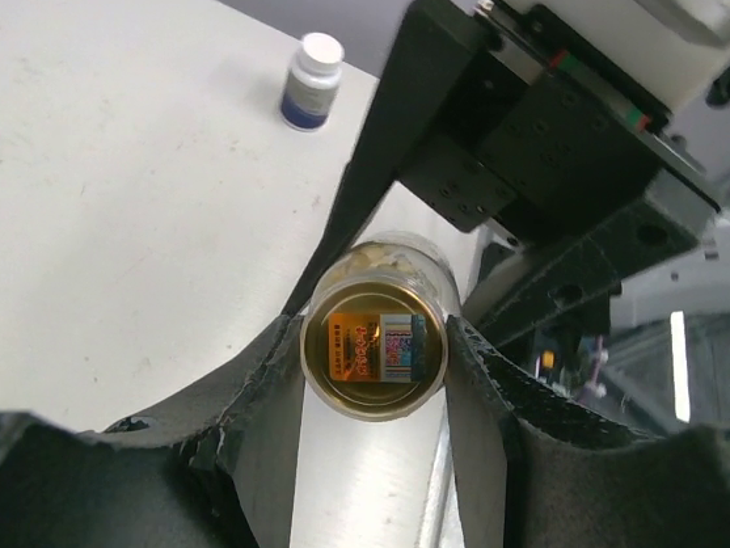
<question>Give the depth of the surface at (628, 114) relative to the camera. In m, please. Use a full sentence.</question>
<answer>Relative to the camera, the surface at (628, 114) sits at a depth of 0.133 m.</answer>
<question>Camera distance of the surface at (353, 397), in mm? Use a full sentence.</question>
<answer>In this image, the depth of the surface at (353, 397) is roughly 138 mm.</answer>
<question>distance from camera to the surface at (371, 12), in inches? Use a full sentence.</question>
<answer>Relative to the camera, the surface at (371, 12) sits at a depth of 22.8 in.</answer>
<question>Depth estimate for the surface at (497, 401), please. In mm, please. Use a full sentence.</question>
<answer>From where the picture was taken, the surface at (497, 401) is about 85 mm away.</answer>
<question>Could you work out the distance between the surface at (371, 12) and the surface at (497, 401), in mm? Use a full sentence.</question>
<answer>In the real scene, the surface at (371, 12) and the surface at (497, 401) are separated by 589 mm, point to point.</answer>
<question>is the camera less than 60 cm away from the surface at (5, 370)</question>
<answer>yes</answer>
